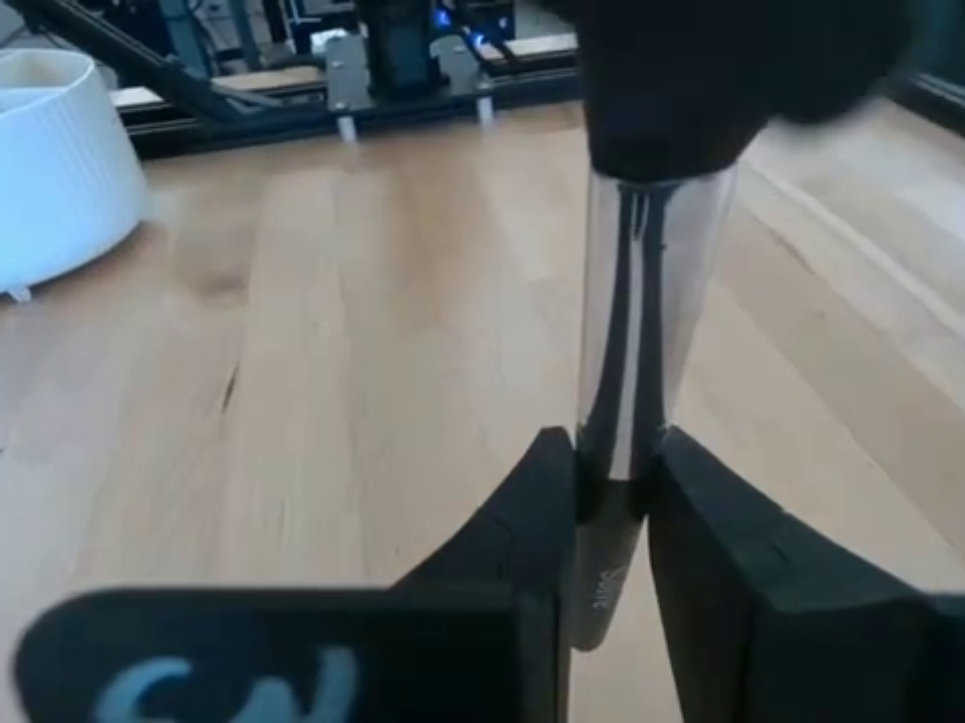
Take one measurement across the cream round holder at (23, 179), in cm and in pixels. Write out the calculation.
Actual size ≈ 13.6 cm
Edge pixels: (23, 51), (23, 300)
Apparent size = 300 - 51 = 249 px
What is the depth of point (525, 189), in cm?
43.2
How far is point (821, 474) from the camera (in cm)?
24.0
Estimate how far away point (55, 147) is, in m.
0.32
